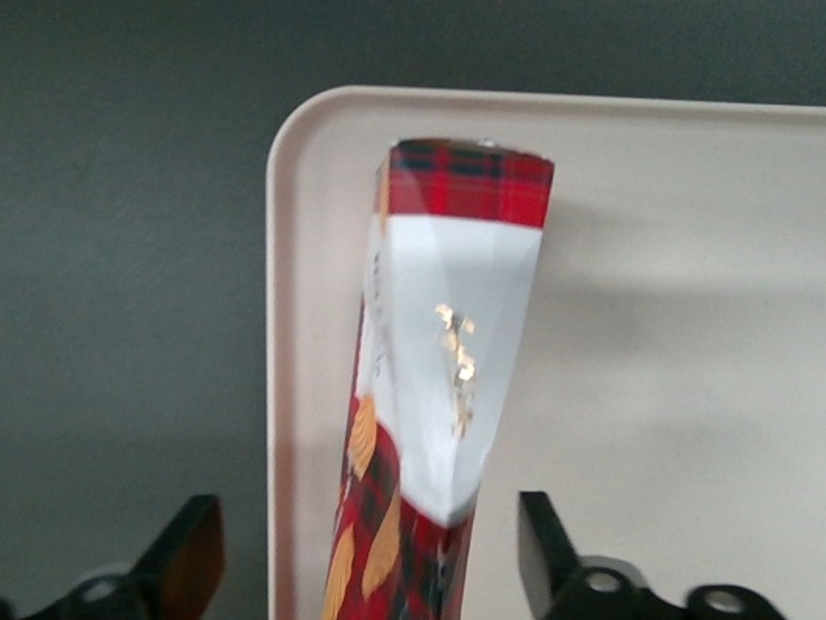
What's the range from the camera to the long red cookie box at column 436, row 399, in inches? Round it.
Answer: Approx. 6 inches.
For alignment with the long red cookie box at column 436, row 399, would you move the gripper left or right?
Answer: Right.
